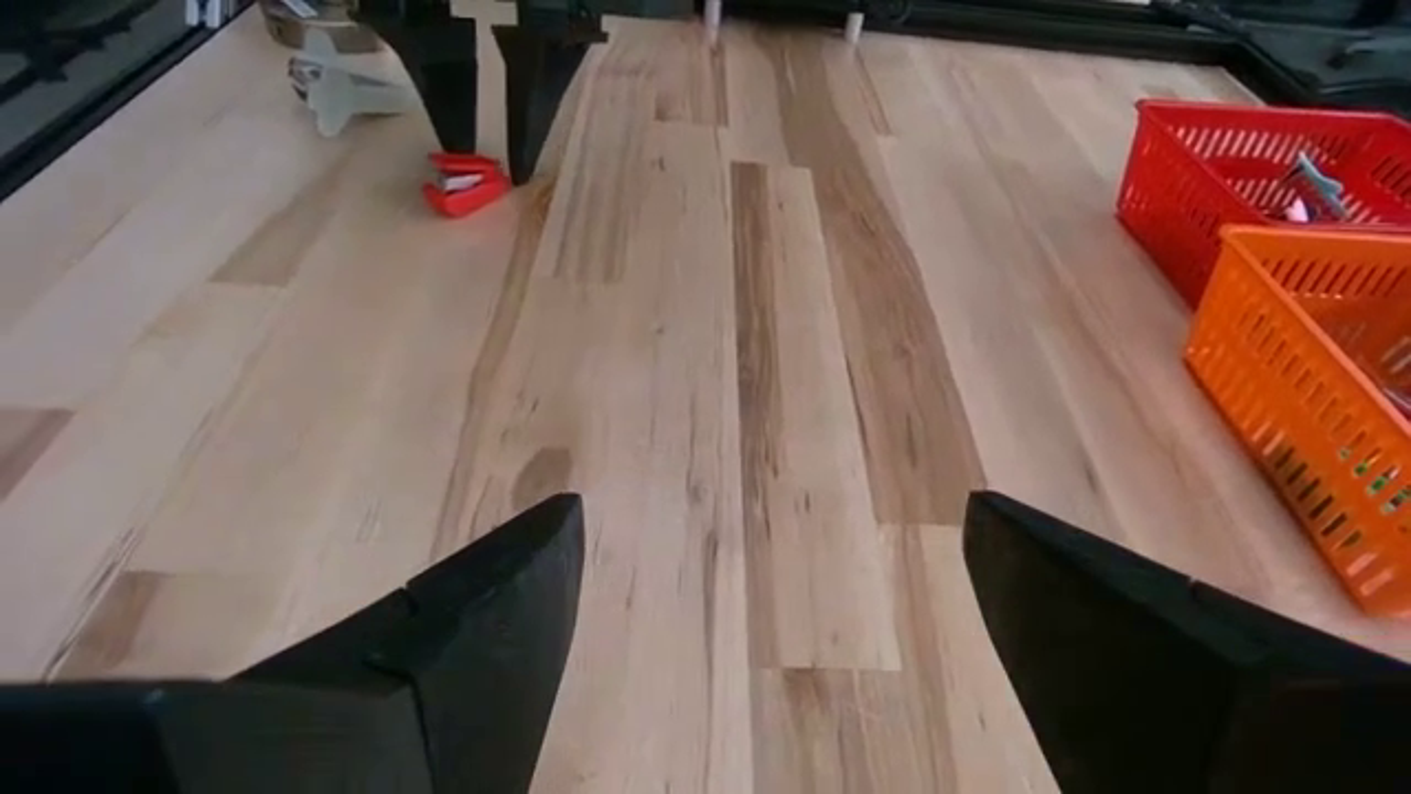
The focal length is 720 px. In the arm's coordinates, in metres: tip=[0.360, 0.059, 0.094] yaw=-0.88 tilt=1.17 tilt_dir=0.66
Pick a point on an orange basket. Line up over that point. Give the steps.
Orange basket: pixel (1301, 329)
Where the gripper would land: (736, 764)
Error right in the picture ~ 0.193 m
Error up in the picture ~ 0.127 m
Picture right, in the arm's axes = (cos(yaw), sin(yaw)) = (cos(-0.88), sin(-0.88)) = (0.637, -0.771)
Picture up, in the arm's axes = (-sin(yaw), cos(yaw)) = (0.771, 0.637)
Move = error right * picture right + error up * picture up = 0.193 * (0.637, -0.771) + 0.127 * (0.771, 0.637) = (0.221, -0.068) m
Goal = tip + move = (0.360, 0.059) + (0.221, -0.068) = (0.581, -0.009) m
Distance to move = sqrt(0.221**2 + (-0.068)**2) = 0.231 m
Lined up before moving (within 0.02 m)? 0.231 >= 0.02, so no
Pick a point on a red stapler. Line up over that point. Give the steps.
Red stapler: pixel (472, 184)
Where the gripper would land: (736, 764)
Error right in the picture ~ -0.121 m
Error up in the picture ~ 0.241 m
Picture right, in the arm's axes = (cos(yaw), sin(yaw)) = (cos(-0.88), sin(-0.88)) = (0.637, -0.771)
Picture up, in the arm's axes = (-sin(yaw), cos(yaw)) = (0.771, 0.637)
Move = error right * picture right + error up * picture up = -0.121 * (0.637, -0.771) + 0.241 * (0.771, 0.637) = (0.109, 0.247) m
Goal = tip + move = (0.360, 0.059) + (0.109, 0.247) = (0.469, 0.306) m
Distance to move = sqrt(0.109**2 + 0.247**2) = 0.270 m
Lined up before moving (within 0.02 m)? 0.270 >= 0.02, so no
